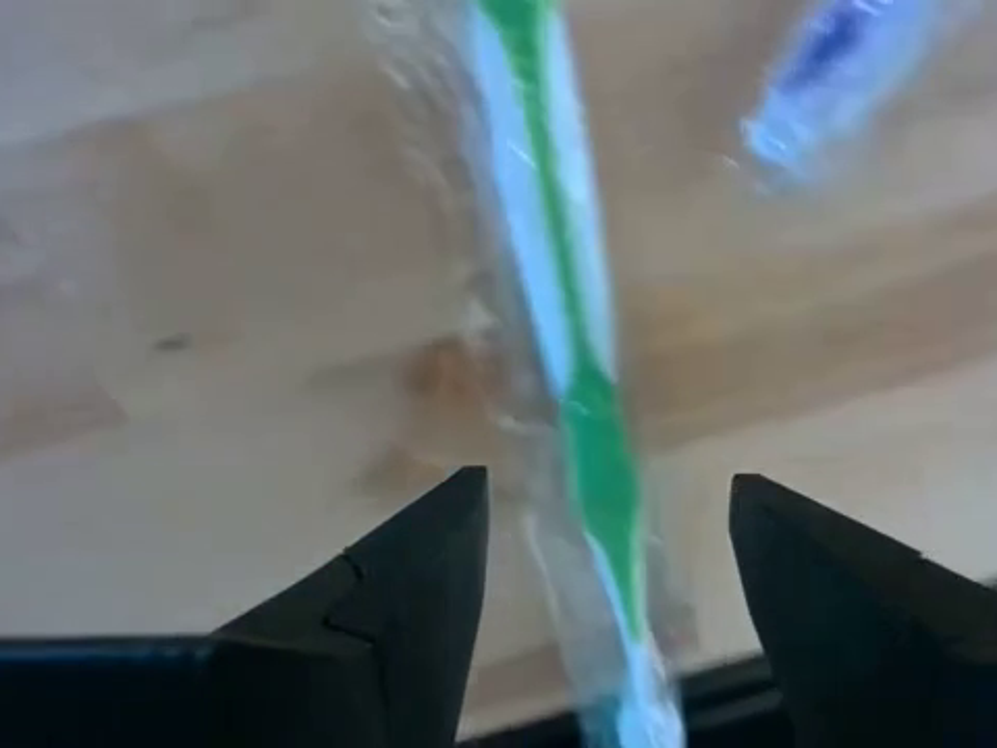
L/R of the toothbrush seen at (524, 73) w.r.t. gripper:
Left
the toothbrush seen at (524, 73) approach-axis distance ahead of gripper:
8 mm
